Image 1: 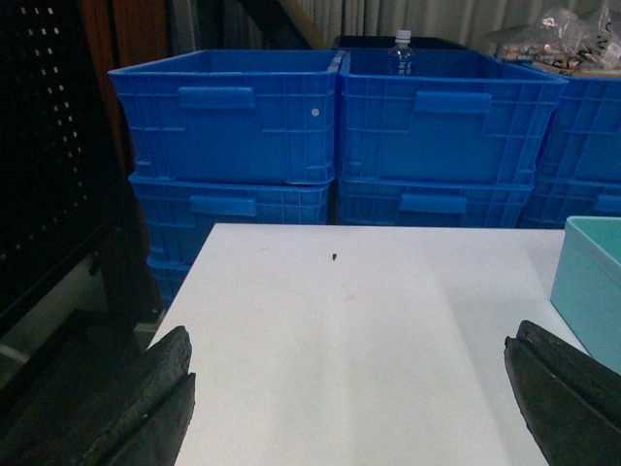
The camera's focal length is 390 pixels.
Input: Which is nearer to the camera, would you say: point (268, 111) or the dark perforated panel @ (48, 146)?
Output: point (268, 111)
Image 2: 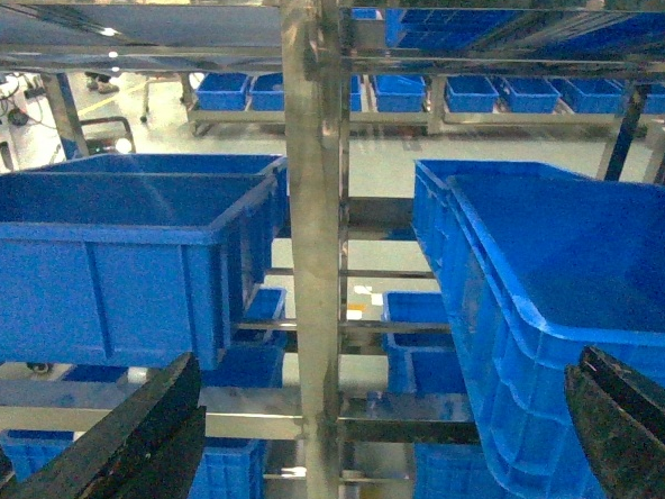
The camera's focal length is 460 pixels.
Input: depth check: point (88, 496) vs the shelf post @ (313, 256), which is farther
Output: the shelf post @ (313, 256)
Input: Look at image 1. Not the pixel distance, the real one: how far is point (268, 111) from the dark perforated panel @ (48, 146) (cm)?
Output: about 56.4 centimetres
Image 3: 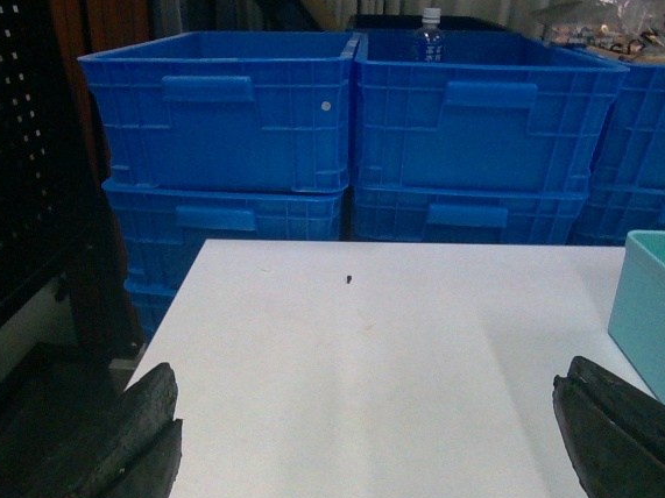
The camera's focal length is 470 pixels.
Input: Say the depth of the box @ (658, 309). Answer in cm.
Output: about 36.4 centimetres
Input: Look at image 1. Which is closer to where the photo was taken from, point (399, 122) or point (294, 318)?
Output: point (294, 318)
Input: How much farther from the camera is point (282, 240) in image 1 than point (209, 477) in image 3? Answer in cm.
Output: 24.7 centimetres
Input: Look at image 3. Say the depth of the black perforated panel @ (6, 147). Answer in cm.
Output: about 81.9 centimetres
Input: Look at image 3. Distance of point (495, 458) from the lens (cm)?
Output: about 32.7 centimetres
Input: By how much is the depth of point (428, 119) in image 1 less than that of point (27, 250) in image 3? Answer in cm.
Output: 31.6 centimetres
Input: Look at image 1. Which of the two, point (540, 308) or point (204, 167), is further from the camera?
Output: point (204, 167)
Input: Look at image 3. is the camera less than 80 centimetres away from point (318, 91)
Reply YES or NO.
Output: YES
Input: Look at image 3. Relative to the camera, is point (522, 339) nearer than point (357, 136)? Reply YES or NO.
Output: YES
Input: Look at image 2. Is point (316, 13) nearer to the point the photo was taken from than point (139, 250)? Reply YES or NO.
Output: YES
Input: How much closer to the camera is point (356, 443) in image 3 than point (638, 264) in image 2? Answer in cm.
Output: 35.0 centimetres
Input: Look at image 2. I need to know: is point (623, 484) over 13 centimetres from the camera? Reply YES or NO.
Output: NO
